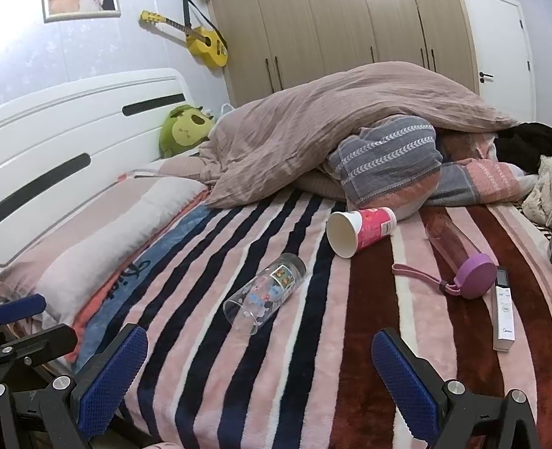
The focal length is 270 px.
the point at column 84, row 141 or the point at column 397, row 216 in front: The point at column 397, row 216
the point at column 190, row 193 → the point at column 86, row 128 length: 56.7 cm
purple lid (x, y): column 476, row 276
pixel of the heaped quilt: column 345, row 125
